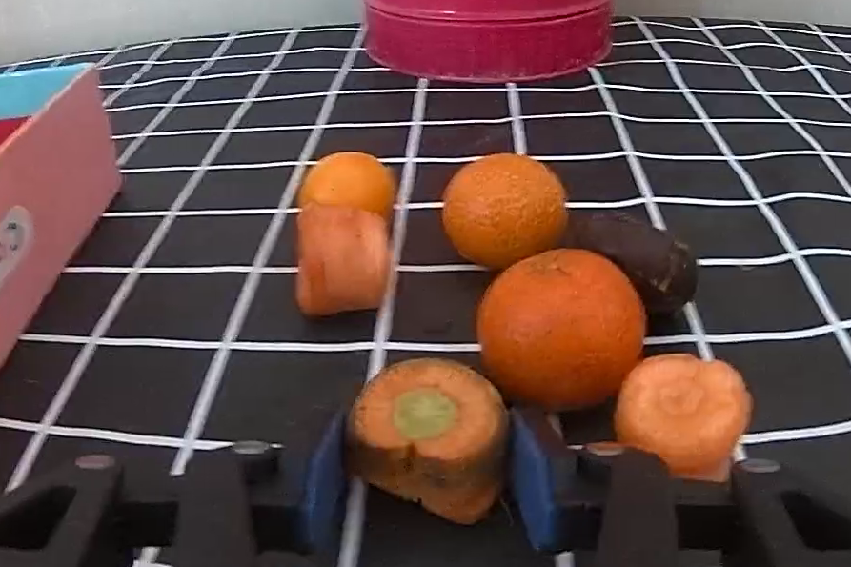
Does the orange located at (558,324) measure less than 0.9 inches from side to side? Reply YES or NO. NO.
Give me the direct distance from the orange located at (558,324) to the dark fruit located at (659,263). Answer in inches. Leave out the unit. 1.6
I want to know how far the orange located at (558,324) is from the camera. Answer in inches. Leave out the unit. 6.2
